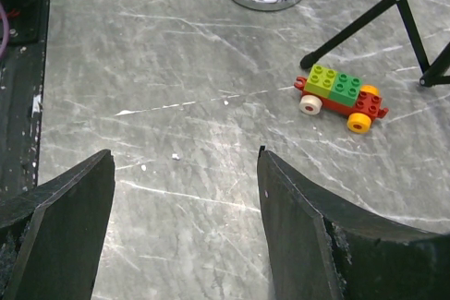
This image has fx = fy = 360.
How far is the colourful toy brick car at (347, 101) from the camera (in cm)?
45.1
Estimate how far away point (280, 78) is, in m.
0.517
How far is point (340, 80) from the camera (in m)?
0.454
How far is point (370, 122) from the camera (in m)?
0.451
